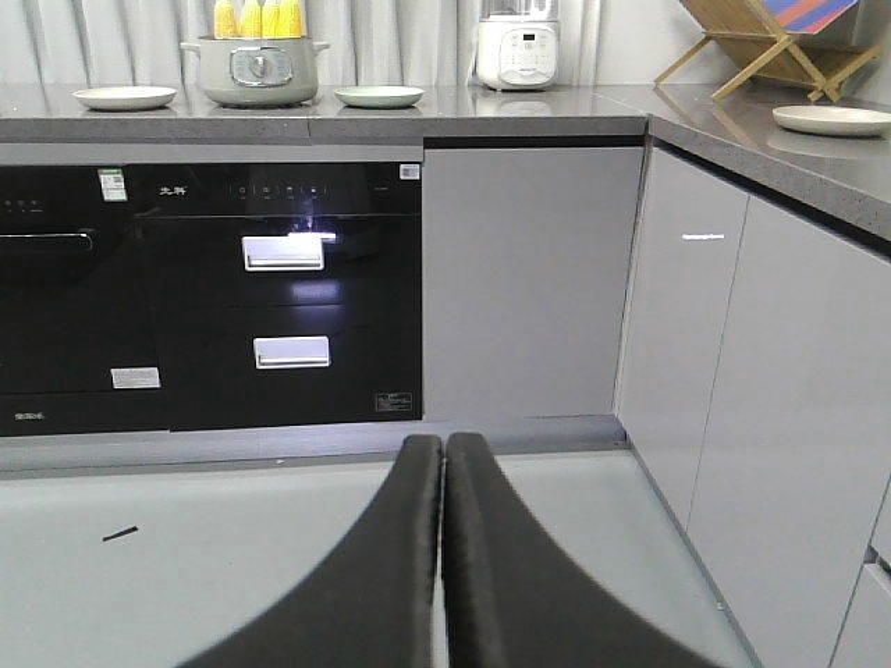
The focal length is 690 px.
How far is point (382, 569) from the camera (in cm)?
7.8
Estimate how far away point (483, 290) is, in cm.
153.6
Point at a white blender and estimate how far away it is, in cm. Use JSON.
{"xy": [518, 38], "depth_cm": 172.3}
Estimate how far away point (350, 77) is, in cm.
192.5
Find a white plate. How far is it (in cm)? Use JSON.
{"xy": [156, 96], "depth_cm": 140.0}
